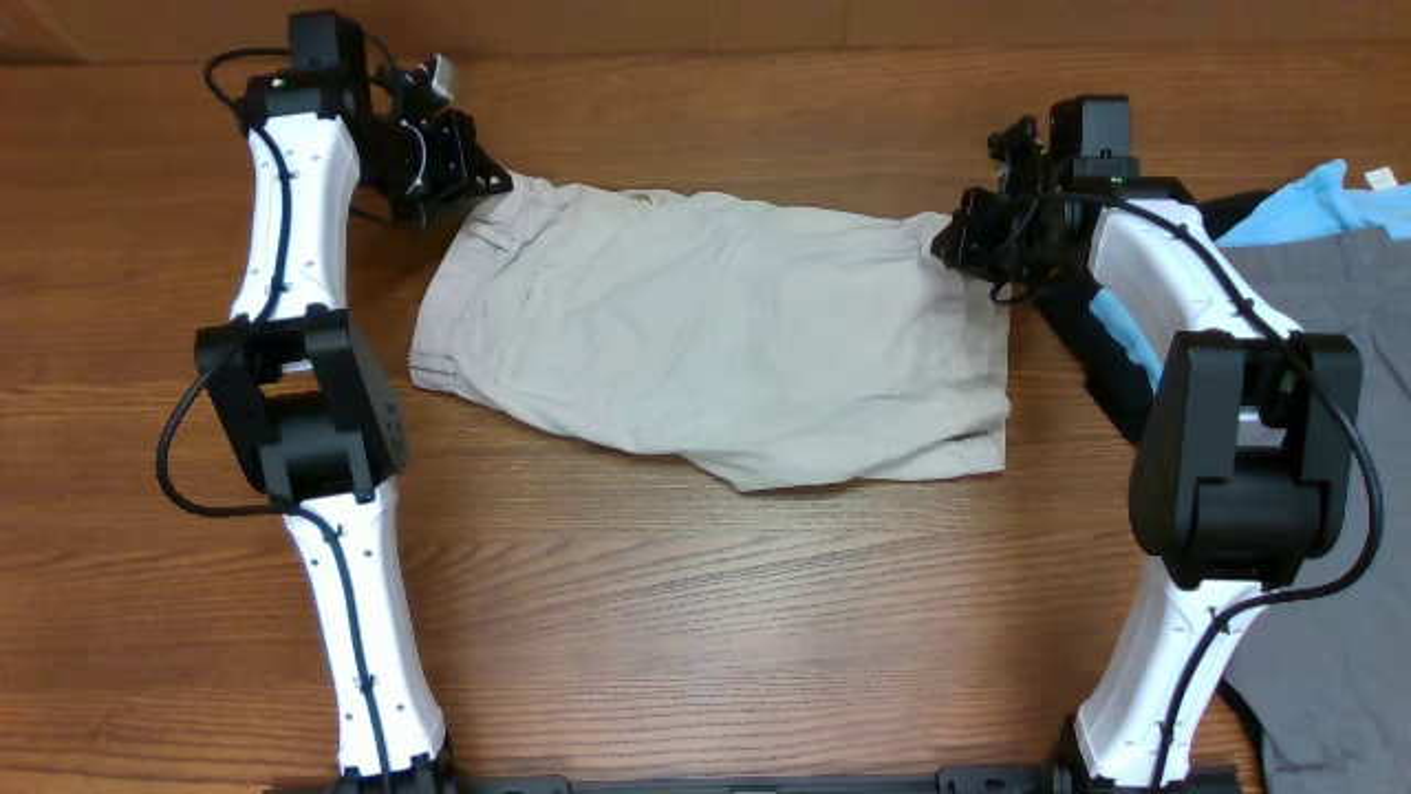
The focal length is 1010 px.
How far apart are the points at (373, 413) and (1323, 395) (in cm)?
53.4
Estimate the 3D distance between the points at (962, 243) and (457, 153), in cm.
43.4
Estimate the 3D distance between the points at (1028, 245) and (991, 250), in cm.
4.1
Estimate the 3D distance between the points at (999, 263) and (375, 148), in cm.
52.5
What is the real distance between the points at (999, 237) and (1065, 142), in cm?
9.6
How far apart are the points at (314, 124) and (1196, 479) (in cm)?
59.8
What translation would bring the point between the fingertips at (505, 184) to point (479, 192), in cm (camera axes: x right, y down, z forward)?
-1.1, 2.1, -6.2
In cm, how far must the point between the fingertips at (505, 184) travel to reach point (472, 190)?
7.8
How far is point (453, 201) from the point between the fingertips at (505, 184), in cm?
8.5
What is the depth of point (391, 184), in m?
0.837
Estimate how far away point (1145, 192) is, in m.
0.691
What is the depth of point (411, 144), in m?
0.837
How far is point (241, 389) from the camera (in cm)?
60.3
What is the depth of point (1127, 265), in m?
0.651
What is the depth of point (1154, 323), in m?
0.612
